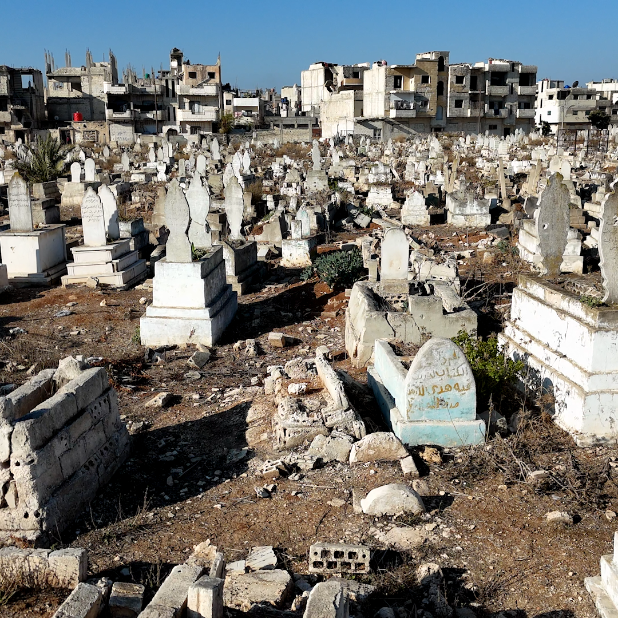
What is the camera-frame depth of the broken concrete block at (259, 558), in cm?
409.0
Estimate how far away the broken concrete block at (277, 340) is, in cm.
898.4
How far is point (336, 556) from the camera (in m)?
4.008
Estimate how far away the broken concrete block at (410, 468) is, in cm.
506.2
